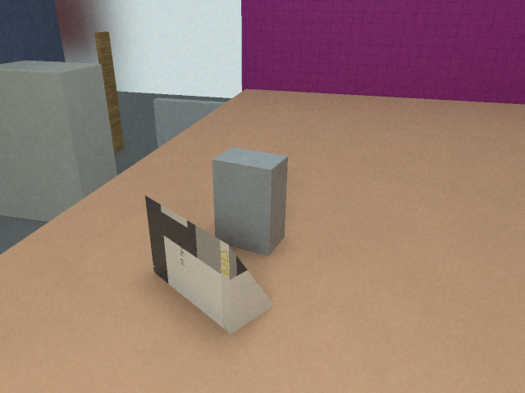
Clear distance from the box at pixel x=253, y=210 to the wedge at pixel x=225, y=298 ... 2.5 centimetres
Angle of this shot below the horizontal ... 25 degrees
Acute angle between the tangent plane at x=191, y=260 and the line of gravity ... 0 degrees
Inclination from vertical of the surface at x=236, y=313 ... 0 degrees
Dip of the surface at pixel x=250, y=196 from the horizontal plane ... 90 degrees
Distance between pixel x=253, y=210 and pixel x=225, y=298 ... 10.5 centimetres
